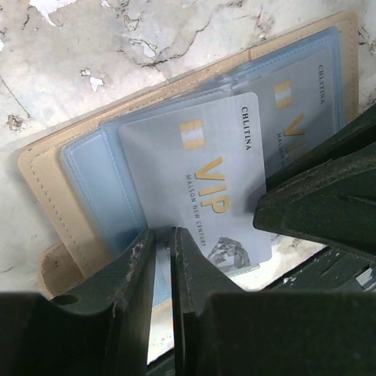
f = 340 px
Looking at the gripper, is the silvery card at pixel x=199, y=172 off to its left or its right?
right
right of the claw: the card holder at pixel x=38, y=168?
no
